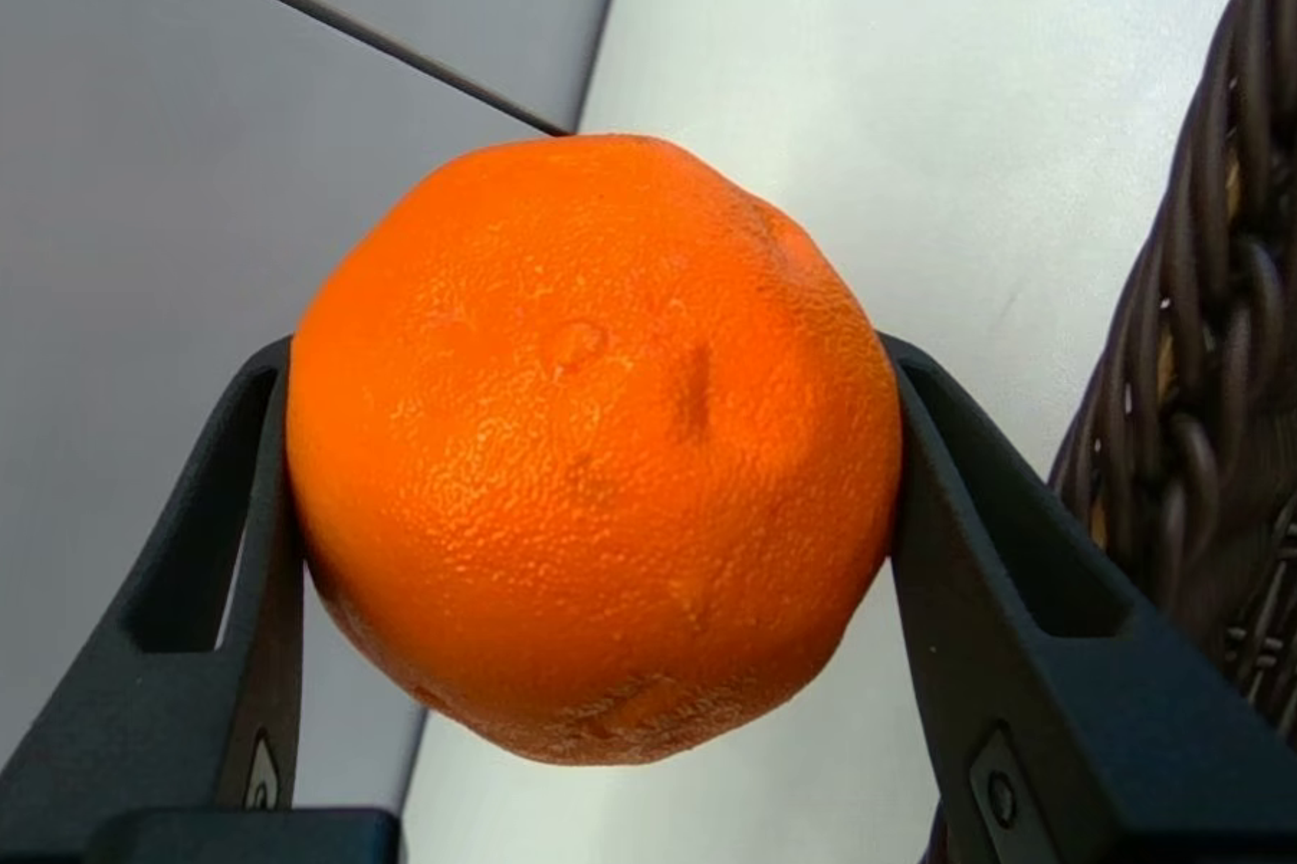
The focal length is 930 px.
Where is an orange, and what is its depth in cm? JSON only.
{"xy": [598, 419], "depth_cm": 7.8}
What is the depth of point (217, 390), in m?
0.20
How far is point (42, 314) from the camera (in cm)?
17.0
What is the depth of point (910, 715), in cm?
22.2
